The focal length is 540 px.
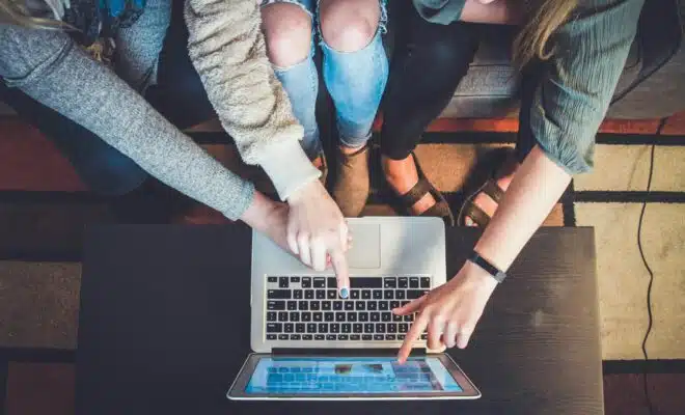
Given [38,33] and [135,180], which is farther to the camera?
[135,180]

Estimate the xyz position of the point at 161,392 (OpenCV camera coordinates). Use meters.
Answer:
(-0.27, 0.27, 0.78)

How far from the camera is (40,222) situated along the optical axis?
133cm

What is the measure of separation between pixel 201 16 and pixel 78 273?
831mm

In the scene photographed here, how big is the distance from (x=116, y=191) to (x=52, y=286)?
0.44 meters

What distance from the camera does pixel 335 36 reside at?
843 millimetres

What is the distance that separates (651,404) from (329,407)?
0.91 m

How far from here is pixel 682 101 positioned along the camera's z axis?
1.16m

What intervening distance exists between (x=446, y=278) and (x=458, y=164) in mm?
588

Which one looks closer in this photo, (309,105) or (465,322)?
(465,322)

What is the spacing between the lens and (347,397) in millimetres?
664

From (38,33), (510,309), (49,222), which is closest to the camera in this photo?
(38,33)

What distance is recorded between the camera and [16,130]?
1376 mm

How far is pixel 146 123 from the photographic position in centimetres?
76

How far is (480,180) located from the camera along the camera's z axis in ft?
4.37

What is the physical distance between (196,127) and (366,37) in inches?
25.4

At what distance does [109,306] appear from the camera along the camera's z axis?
0.81 m

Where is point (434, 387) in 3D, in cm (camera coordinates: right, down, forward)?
(12, 23, 68)

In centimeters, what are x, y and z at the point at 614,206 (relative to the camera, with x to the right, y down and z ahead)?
(67, 0, 132)

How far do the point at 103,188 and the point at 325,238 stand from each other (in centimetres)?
50

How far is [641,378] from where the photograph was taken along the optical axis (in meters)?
1.26

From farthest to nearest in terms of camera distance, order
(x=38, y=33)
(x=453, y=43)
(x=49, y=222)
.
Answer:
(x=49, y=222)
(x=453, y=43)
(x=38, y=33)

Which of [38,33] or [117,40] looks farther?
[117,40]
